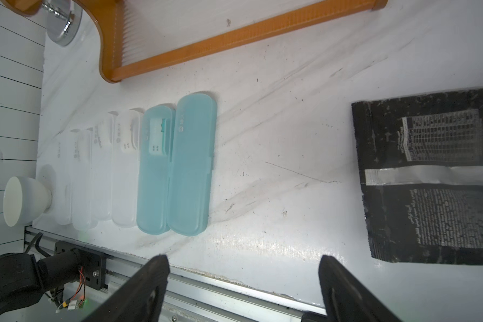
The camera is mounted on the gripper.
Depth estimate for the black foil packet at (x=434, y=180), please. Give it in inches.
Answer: Roughly 6.9 inches from the viewpoint.
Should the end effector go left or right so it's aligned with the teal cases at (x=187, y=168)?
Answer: The answer is left.
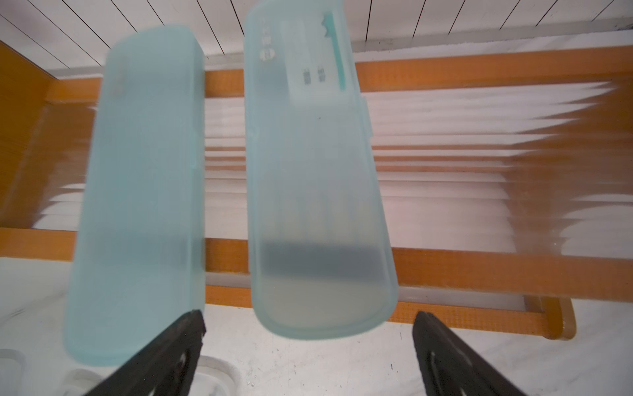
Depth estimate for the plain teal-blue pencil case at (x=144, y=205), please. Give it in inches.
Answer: Roughly 5.2 inches from the viewpoint.
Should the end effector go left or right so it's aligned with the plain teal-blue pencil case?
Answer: The answer is left.
